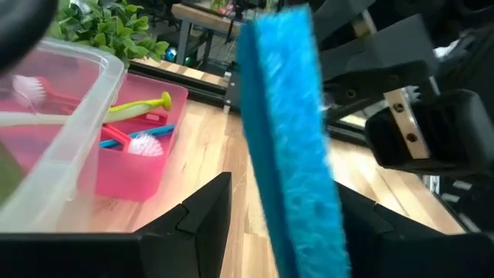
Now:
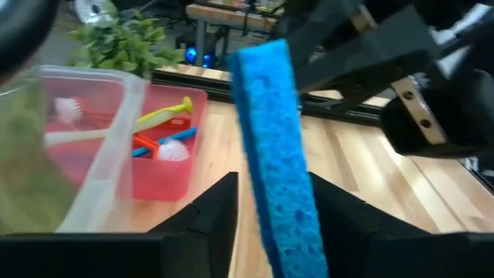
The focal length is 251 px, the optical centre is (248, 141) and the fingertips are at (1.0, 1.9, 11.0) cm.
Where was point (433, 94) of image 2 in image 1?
[422, 109]
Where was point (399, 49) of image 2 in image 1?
[400, 56]
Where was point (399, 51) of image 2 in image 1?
[400, 59]
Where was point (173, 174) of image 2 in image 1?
[143, 171]
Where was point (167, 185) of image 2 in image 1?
[136, 182]
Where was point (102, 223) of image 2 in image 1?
[54, 215]
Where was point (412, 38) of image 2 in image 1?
[414, 48]
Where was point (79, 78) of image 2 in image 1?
[47, 51]
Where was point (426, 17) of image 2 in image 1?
[430, 30]
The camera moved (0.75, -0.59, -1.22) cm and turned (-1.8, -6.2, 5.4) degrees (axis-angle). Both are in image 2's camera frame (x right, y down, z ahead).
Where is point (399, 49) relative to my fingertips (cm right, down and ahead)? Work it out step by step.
Same point in image 1: (400, 56)
Lens distortion: small
Without the rotation = (400, 56) rotated by (1.8, 6.2, -5.4) degrees = (432, 24)
Parallax in x = 432 - 399 = 33 px
Pixels from centre = 432 - 248 = 184 px
Depth = (focal length × move right - pixels from centre × move ahead) / parallax = (251 × 0.75 - 184 × (-1.22)) / 33 = (188.25 - (-224.48)) / 33 = 412.73 / 33 = 12.5 cm
Right of the camera = (x - centre x) × depth / focal length = (399 - 248) × 12.5 / 251 = 7.5 cm
Down from the camera = (y - centre y) × depth / focal length = (49 - 141) × 12.5 / 251 = -4.6 cm
From the fingertips = (right, down, depth) - fingertips = (7.5, -4.6, 12.5) - (1.0, 1.9, 11.0) = (6.5, -6.5, 1.5) cm
Between the fingers? no
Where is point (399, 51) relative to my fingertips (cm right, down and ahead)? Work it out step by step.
Same point in image 1: (400, 59)
Lens distortion: small
Without the rotation = (400, 59) rotated by (1.8, 6.2, -5.4) degrees = (432, 27)
Parallax in x = 432 - 399 = 33 px
Pixels from centre = 432 - 248 = 184 px
Depth = (focal length × move right - pixels from centre × move ahead) / parallax = (251 × 0.75 - 184 × (-1.22)) / 33 = (188.25 - (-224.48)) / 33 = 412.73 / 33 = 12.5 cm
Right of the camera = (x - centre x) × depth / focal length = (399 - 248) × 12.5 / 251 = 7.5 cm
Down from the camera = (y - centre y) × depth / focal length = (51 - 141) × 12.5 / 251 = -4.5 cm
From the fingertips = (right, down, depth) - fingertips = (7.5, -4.5, 12.5) - (1.0, 1.9, 11.0) = (6.5, -6.4, 1.5) cm
Between the fingers? no
